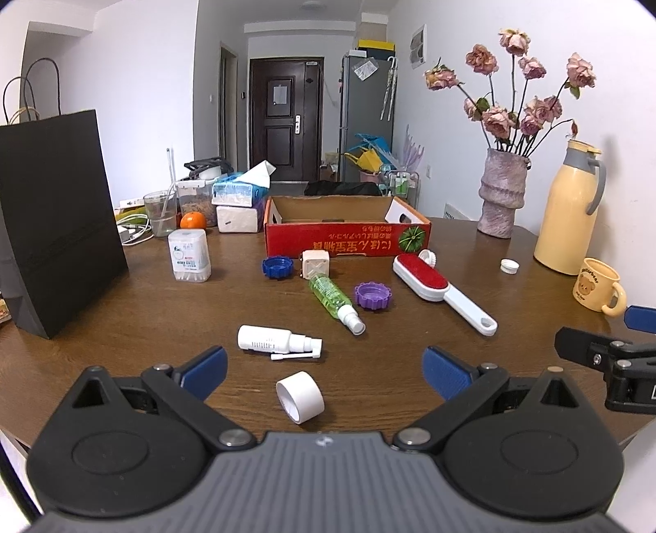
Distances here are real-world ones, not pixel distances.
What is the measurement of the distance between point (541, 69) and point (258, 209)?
0.730 meters

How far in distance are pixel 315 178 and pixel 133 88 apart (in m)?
3.232

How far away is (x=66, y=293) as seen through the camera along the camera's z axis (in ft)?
1.175

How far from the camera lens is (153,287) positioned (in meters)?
0.469

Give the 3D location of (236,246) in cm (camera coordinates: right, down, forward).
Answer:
(-19.0, -5.7, 63.2)

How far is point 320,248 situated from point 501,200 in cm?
51.0

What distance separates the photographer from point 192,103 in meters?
2.356

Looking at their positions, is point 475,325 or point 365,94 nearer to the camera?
point 475,325

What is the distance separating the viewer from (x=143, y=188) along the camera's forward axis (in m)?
2.677

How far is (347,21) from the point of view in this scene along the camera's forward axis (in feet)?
11.156

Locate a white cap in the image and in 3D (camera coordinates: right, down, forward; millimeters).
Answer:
(300,396), at (-22, 105, 245)

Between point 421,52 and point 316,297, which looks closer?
point 316,297

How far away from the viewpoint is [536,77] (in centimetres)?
44.3

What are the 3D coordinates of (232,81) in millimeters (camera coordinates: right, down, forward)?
(-1307, -2662, 3525)

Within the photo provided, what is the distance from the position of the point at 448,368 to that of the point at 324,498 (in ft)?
0.272

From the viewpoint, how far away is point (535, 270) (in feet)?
1.905

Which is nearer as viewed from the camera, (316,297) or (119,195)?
(316,297)

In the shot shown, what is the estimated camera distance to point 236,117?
12.621 feet
